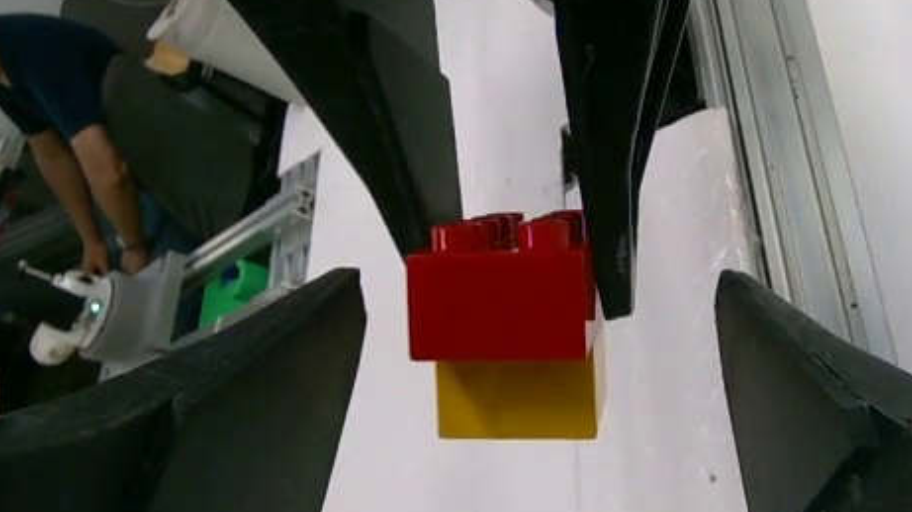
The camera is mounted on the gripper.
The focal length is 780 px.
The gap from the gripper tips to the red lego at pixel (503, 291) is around 1.5 cm.
